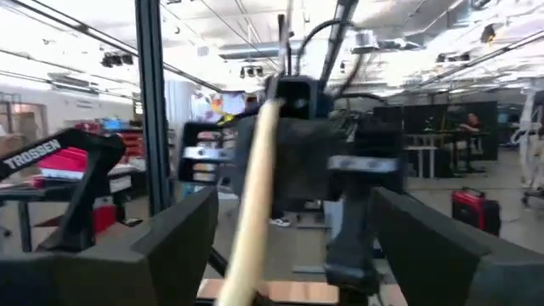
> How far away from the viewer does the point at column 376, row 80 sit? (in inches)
The distance between the lens and the point at column 376, row 80 is 178.7 in.
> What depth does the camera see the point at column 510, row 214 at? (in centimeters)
Measured from the camera, the point at column 510, row 214 is 302.6 cm away.
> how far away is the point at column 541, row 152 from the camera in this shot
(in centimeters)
The point at column 541, row 152 lies at roughly 317.6 cm from the camera.
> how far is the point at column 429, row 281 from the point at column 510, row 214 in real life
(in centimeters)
The point at column 510, row 214 and the point at column 429, row 281 sit about 400.0 cm from each other.
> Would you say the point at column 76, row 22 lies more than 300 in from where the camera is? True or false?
false
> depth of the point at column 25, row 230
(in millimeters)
The estimated depth of the point at column 25, row 230 from the camera is 1587 mm.
